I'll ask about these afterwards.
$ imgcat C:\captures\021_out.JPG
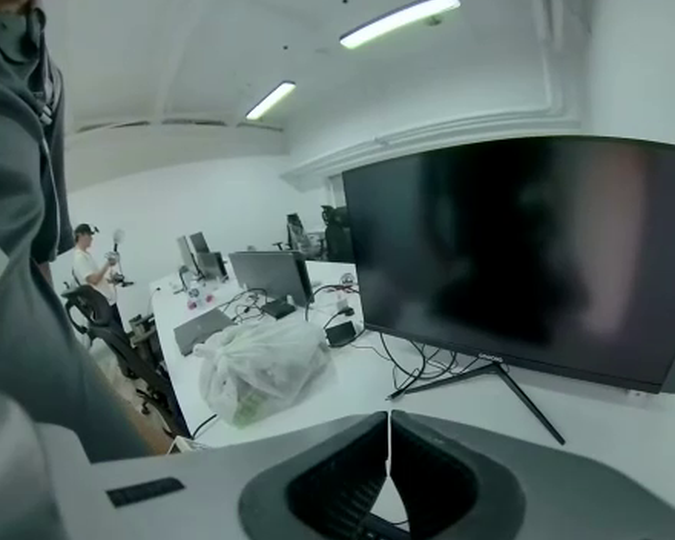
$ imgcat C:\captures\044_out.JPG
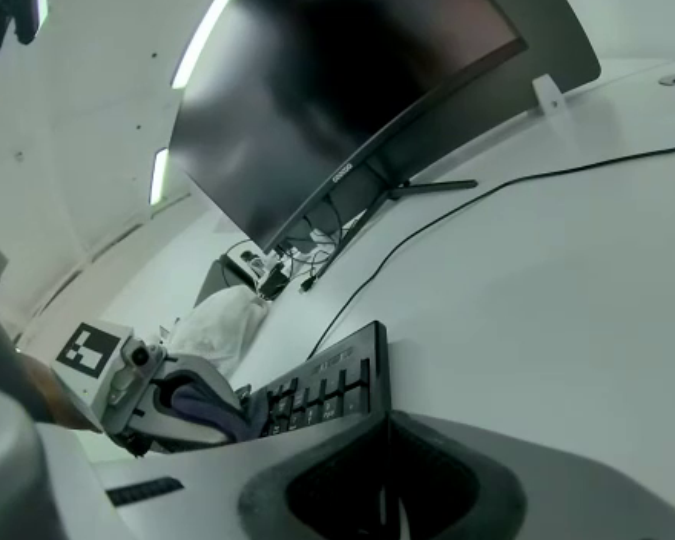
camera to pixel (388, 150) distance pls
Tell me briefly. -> 40.4 cm.
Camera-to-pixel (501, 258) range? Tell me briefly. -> 13.4 cm.
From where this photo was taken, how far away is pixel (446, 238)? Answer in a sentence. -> Its depth is about 20.8 cm.
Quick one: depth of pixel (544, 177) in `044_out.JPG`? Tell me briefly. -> 15.3 cm or so.
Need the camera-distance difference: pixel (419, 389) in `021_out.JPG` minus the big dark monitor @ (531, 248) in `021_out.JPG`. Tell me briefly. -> About 18.5 cm further away.
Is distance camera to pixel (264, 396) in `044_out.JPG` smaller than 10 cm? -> nope
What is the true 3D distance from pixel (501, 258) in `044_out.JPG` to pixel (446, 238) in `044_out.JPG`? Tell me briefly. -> ~7.7 cm
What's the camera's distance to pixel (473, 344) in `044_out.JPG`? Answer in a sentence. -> The camera is 10.7 cm from pixel (473, 344) in `044_out.JPG`.
